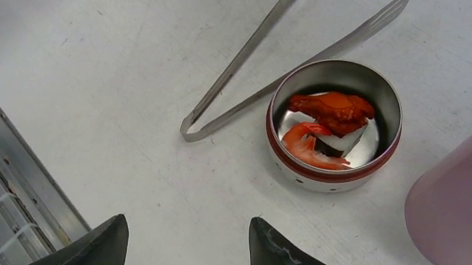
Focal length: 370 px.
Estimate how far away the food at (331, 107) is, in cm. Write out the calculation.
True size ~ 3.1 cm
Edge pixels: (322, 125), (340, 93)
Size in pixels = sqrt((340 - 322)**2 + (125 - 93)**2) = 37 px
Depth = focal length * true size / size in pixels = 370 * 3.1 / 37 = 31.0 cm
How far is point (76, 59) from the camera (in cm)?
45.7
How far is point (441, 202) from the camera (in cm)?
25.9
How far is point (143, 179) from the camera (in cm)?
38.9
